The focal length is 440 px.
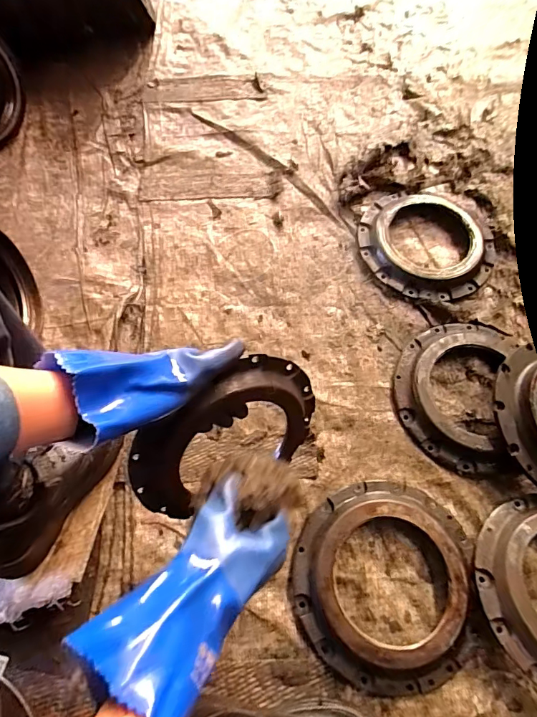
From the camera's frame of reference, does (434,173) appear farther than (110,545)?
Yes

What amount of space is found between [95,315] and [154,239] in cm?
17.9

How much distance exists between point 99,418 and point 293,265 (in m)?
0.513

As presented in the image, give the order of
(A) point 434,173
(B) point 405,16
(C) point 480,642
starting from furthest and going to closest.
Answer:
(B) point 405,16, (A) point 434,173, (C) point 480,642

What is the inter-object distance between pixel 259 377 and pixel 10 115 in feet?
2.552

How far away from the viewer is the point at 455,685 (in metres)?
0.535

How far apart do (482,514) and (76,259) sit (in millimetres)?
768

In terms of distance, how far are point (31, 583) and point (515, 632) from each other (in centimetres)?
60.2

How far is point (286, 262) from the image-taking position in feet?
2.552

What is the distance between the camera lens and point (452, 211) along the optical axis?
796 millimetres

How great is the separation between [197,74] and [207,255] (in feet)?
1.541

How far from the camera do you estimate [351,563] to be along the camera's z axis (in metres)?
0.592

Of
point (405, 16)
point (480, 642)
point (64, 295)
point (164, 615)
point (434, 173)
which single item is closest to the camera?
point (164, 615)

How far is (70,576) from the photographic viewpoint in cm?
52.7

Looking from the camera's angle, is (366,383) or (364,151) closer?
(366,383)

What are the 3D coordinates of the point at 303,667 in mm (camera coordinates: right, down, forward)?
(43, 387, 546)

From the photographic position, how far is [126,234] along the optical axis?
79.7 centimetres

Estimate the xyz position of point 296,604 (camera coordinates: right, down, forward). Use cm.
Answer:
(3.7, 32.2, 57.2)

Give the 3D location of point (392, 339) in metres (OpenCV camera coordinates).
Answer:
(0.208, -0.032, 0.730)

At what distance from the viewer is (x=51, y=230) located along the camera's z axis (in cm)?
79.8

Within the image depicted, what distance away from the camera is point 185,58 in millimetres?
966

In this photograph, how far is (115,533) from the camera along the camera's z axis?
608 millimetres

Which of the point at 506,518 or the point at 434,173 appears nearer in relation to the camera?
the point at 506,518
